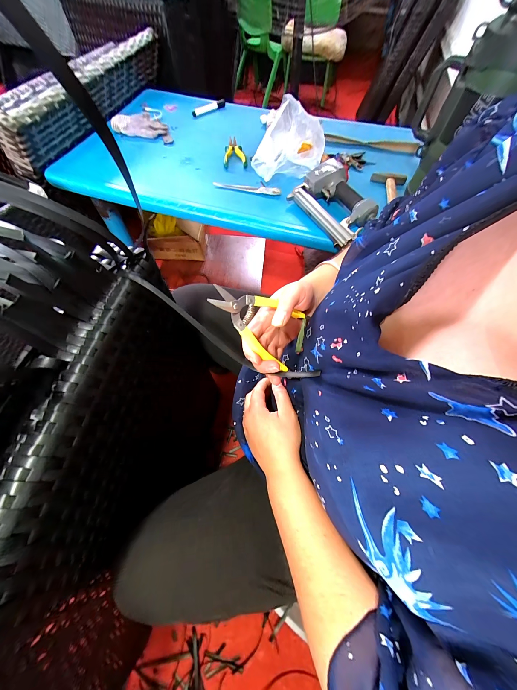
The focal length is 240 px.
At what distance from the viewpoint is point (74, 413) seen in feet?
0.705

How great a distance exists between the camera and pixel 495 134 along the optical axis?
19.6 cm

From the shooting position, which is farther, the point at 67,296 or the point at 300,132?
the point at 300,132

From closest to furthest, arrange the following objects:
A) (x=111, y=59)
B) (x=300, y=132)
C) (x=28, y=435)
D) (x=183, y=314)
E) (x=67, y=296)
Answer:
(x=28, y=435)
(x=67, y=296)
(x=183, y=314)
(x=300, y=132)
(x=111, y=59)

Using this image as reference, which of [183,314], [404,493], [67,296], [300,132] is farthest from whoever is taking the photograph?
[300,132]

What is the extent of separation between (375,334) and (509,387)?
0.089m

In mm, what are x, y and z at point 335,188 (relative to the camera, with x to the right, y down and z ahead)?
(196, -395, 606)

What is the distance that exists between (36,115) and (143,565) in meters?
1.017

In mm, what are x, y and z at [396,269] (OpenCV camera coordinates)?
(125, -69, 218)

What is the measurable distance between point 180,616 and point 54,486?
258 millimetres

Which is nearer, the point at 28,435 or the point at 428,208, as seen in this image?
the point at 28,435

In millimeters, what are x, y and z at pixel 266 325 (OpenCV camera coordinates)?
(11, -25, 305)

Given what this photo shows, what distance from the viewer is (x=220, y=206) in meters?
0.627

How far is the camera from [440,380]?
0.521ft

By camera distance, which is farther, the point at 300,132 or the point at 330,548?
the point at 300,132

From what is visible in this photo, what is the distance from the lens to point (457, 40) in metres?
1.044

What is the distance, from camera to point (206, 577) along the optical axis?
30.7 centimetres

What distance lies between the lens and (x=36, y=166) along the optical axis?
66.5cm

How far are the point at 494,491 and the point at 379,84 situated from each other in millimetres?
1879

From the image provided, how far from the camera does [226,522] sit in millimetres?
330

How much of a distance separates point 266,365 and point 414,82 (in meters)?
2.288

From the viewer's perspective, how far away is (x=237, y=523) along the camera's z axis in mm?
331

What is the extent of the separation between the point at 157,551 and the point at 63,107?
105.2 centimetres
